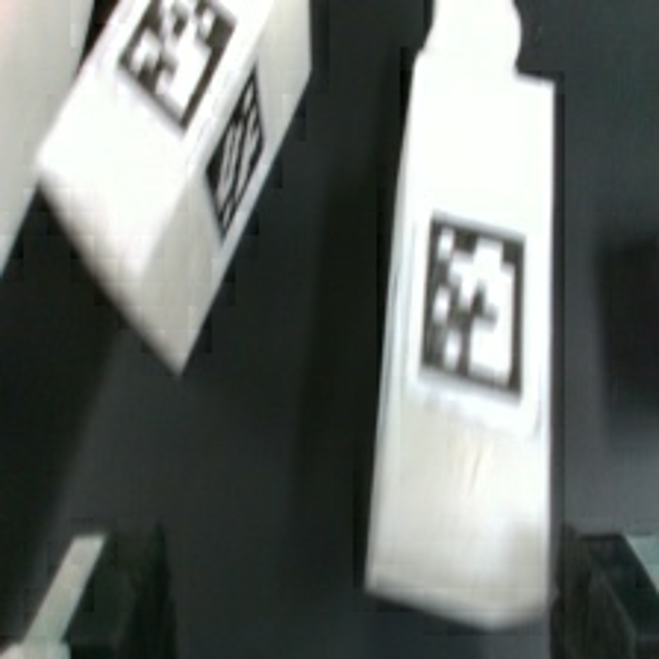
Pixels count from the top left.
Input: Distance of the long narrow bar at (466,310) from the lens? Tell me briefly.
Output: Approximately 9.2 centimeters.
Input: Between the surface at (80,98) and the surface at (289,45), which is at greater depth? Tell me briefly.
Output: The surface at (289,45) sits farther back.
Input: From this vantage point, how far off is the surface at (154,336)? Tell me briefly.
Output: Estimated at 11.2 centimeters.
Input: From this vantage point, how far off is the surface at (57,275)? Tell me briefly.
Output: Its depth is about 12.6 centimeters.
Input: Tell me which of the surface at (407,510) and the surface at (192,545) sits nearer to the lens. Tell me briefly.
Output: The surface at (407,510) is closer.
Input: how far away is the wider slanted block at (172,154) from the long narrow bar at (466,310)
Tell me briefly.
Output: It comes to 6.4 centimeters.
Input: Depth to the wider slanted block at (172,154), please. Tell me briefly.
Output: 9.9 centimeters from the camera.
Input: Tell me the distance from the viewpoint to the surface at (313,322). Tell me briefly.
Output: Around 12.3 centimeters.
